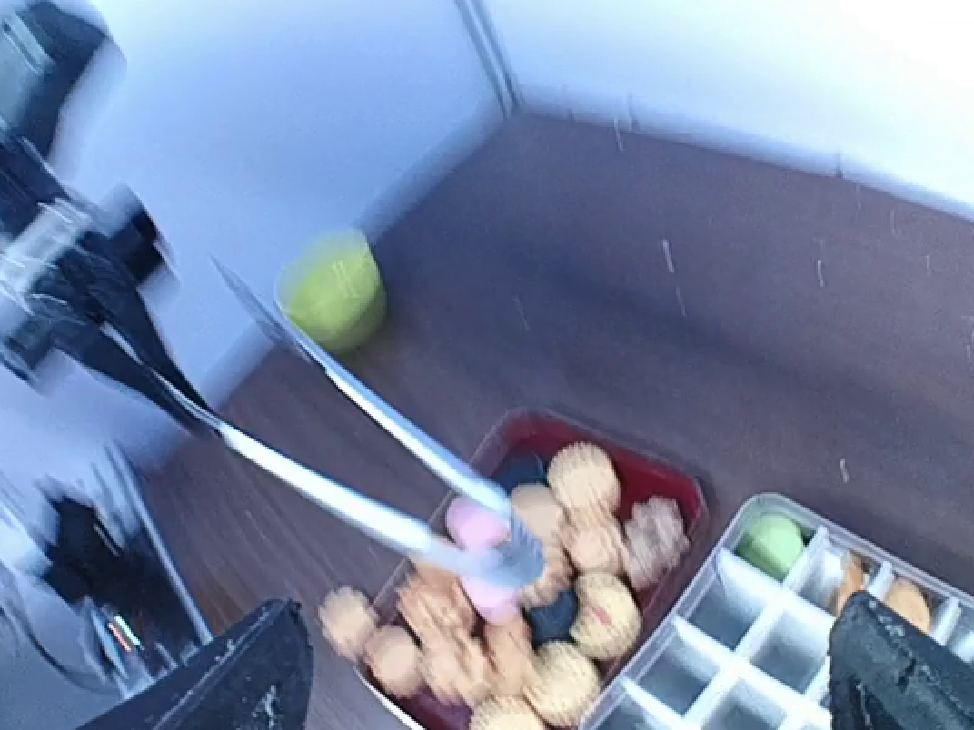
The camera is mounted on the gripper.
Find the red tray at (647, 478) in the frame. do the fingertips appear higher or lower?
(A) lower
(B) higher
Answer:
A
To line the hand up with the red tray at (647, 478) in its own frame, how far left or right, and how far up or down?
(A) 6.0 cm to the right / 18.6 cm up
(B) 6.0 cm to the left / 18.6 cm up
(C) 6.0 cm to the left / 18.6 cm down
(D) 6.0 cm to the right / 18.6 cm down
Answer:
D
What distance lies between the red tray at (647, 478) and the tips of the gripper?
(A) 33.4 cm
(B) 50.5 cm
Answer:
A
